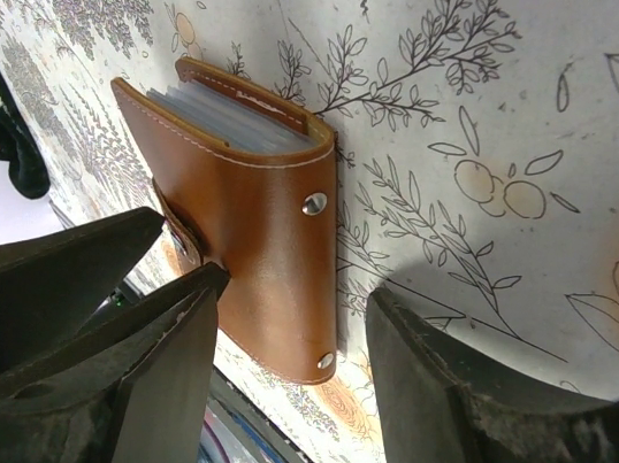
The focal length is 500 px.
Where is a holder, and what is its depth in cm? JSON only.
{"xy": [261, 218], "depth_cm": 12.8}
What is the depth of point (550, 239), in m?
0.091
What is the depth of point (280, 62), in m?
0.127
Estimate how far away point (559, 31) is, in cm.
7.1
